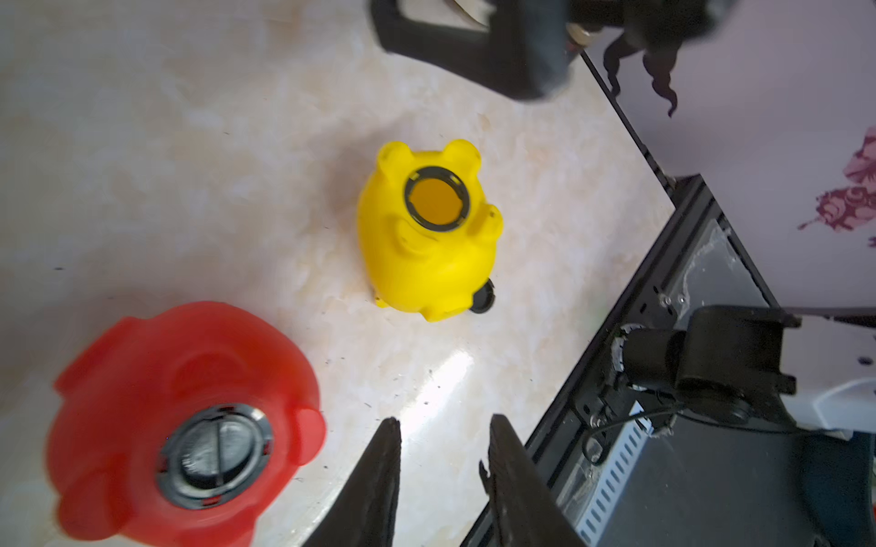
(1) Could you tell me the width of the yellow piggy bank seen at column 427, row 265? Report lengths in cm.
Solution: 9.8
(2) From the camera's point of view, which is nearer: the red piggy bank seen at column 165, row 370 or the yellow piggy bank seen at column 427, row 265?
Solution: red piggy bank
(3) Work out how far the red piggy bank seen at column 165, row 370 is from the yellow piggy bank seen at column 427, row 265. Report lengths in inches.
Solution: 5.3
